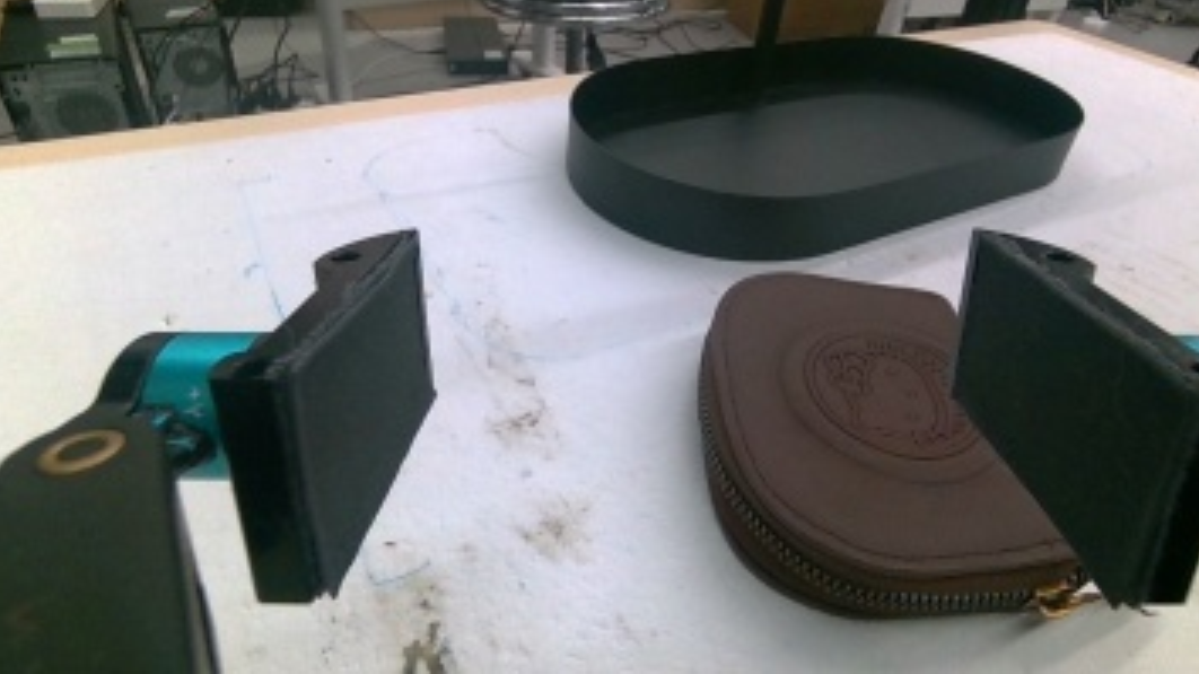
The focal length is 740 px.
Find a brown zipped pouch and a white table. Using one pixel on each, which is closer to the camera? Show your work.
Brown zipped pouch: at (858, 438), depth ~ 18.4 cm
White table: at (116, 248), depth ~ 27.1 cm
Comparison: 18.4 < 27.1
Answer: brown zipped pouch
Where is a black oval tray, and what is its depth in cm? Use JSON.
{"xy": [824, 174], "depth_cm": 36.9}
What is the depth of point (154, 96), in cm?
139.6
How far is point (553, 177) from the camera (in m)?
0.342
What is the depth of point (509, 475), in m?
0.200
